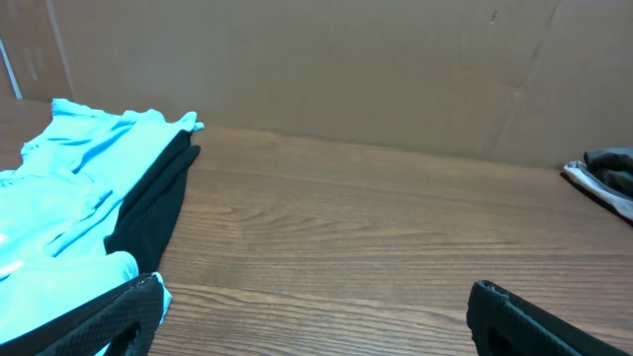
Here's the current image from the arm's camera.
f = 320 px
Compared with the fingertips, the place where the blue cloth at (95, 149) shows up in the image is higher.
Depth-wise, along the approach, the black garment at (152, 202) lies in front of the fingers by 24.6 cm.
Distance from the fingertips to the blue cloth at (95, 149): 43.8 cm.
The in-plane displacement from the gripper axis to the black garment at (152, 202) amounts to 18.9 cm to the left and 11.3 cm down.
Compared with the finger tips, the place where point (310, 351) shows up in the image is lower.
